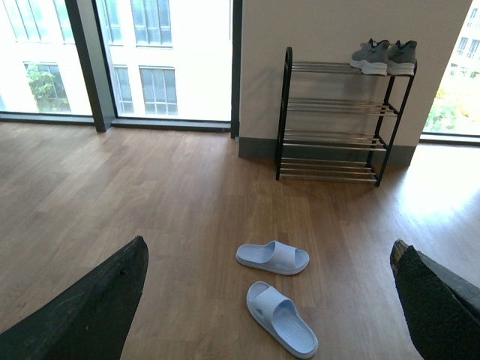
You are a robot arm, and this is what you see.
distance from the sneaker located at x=370, y=59 to the light blue slide slipper located at x=274, y=310 is roughly 885 millimetres
The span of the sneaker located at x=370, y=59 from edge to edge is 129 millimetres.
The light blue slide slipper located at x=274, y=310 appears at a camera distance of 653 millimetres.
